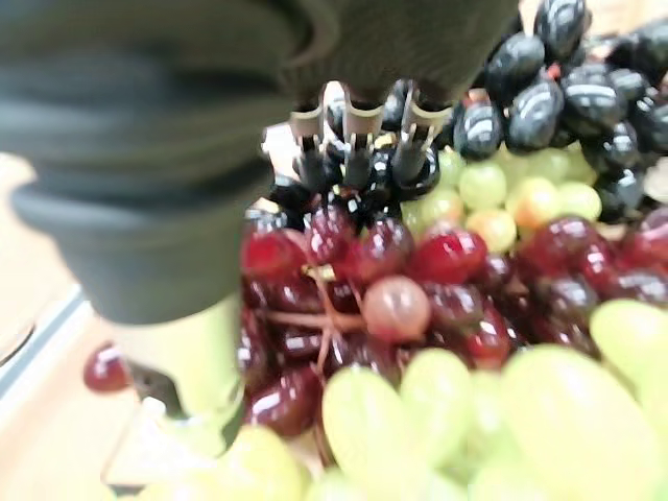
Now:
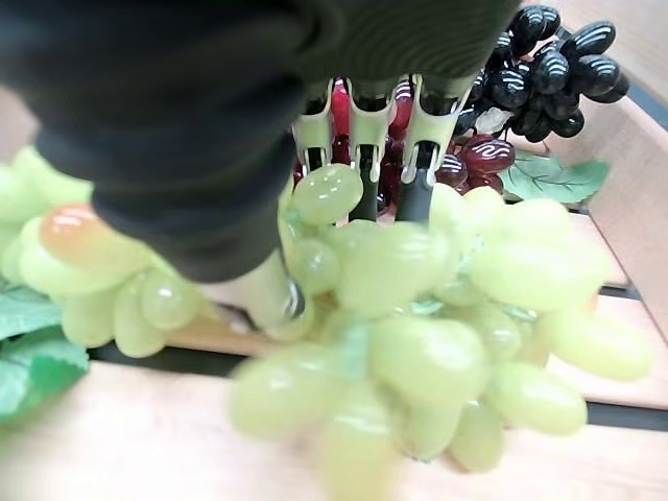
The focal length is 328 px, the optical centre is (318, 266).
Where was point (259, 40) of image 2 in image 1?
on the gripper
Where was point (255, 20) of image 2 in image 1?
on the gripper
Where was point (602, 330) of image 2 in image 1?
out of view
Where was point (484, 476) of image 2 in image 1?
out of view
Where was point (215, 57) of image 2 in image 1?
on the gripper
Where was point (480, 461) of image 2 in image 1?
out of view
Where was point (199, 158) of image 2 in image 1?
on the gripper
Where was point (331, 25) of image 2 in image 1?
on the gripper
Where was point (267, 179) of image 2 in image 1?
on the gripper
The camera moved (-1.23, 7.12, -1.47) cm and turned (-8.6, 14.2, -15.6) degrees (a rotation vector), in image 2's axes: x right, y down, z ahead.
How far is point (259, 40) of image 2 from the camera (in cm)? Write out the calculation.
Same point in image 1: it moves with the camera, so can't triangulate
Depth by eye ≈ 4.7 cm
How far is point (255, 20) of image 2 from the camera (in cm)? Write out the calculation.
Same point in image 1: it moves with the camera, so can't triangulate
Depth by eye ≈ 4.4 cm
